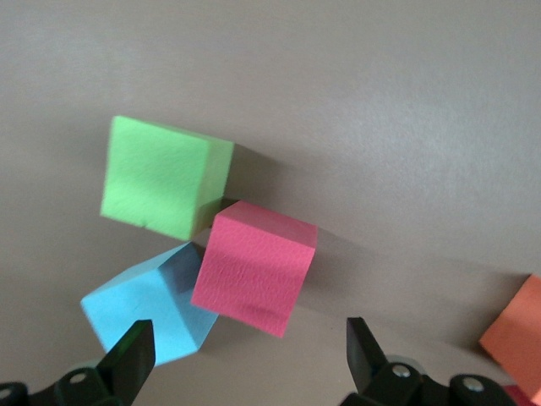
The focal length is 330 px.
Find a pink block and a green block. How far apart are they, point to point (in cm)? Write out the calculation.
Pink block: at (259, 251), depth ≈ 18.2 cm
Green block: at (166, 178), depth ≈ 18.5 cm
Difference in the image plane ≈ 6.7 cm
Depth difference = 18.5 - 18.2 = 0.3 cm
Straight-line distance = sqrt(difference in the image plane^2 + depth difference^2) = sqrt(6.7^2 + 0.3^2) = 6.7 cm
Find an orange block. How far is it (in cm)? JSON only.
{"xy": [511, 340], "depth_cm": 20.9}
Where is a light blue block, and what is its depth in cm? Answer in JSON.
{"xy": [155, 289], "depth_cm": 20.0}
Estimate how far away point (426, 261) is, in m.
0.23
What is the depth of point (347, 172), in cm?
22.7
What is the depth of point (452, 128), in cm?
21.2
